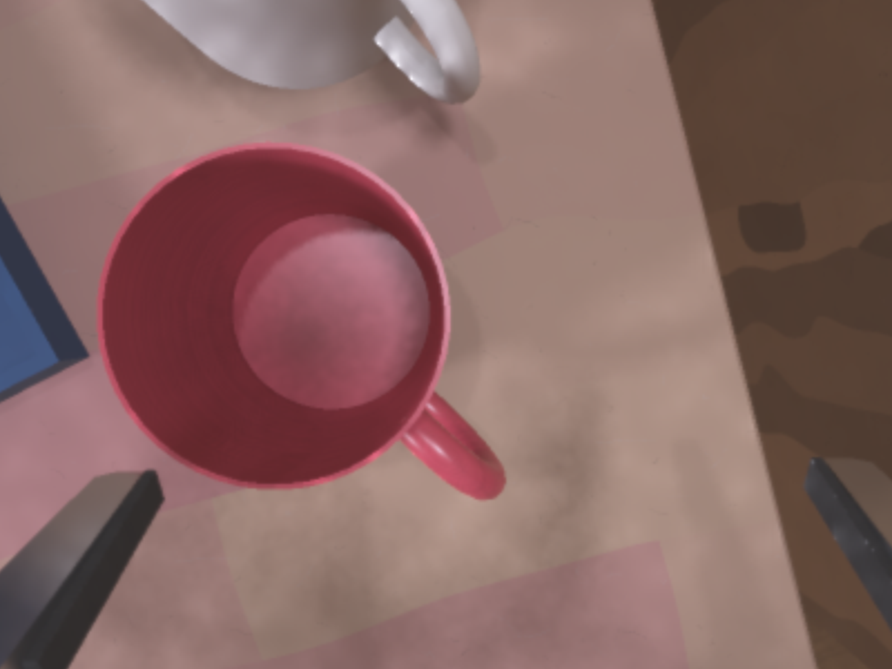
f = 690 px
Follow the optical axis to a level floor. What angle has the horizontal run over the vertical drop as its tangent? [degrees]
3
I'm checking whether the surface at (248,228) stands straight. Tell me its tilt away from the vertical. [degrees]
8
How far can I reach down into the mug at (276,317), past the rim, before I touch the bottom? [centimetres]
7.7
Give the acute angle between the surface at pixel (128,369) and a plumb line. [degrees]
0
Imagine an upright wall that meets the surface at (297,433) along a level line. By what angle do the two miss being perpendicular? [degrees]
85
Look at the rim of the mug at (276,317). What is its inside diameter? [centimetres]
7.6
